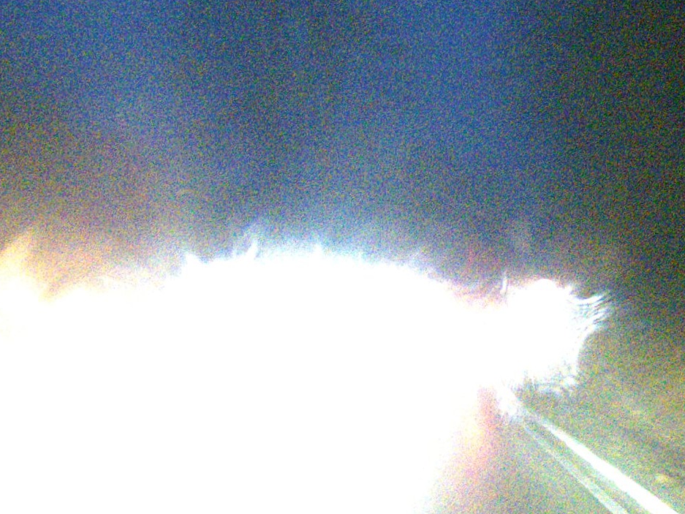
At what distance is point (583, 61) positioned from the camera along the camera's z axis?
82.9 ft

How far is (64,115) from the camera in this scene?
37.5m

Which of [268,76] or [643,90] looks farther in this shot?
[268,76]

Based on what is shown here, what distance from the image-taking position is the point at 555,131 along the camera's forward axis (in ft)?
107

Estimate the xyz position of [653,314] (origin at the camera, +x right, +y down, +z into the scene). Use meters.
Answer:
(8.17, 1.43, 30.51)

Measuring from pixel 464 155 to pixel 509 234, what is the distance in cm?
247

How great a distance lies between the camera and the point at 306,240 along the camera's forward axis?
70390 mm

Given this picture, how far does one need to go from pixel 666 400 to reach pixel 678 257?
12254 millimetres

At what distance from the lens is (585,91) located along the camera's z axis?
27.3 m

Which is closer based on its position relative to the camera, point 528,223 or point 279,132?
point 528,223

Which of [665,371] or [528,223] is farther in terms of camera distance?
[528,223]

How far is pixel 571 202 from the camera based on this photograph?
107 feet

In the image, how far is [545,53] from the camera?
2459cm

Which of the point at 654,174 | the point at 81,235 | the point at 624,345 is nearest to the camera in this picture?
the point at 624,345

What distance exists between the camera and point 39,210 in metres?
36.7

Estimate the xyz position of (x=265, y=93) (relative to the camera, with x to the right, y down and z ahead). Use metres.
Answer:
(-4.47, -9.16, 70.82)

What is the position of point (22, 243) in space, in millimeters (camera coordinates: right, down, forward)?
(-9388, -363, 35800)

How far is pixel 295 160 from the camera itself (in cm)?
7086

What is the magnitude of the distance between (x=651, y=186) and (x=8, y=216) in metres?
20.7

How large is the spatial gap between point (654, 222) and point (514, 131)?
15.1 feet

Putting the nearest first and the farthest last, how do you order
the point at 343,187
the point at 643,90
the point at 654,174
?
1. the point at 643,90
2. the point at 654,174
3. the point at 343,187

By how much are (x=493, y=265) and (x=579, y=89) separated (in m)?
6.03

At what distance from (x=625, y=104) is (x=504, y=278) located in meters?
6.70
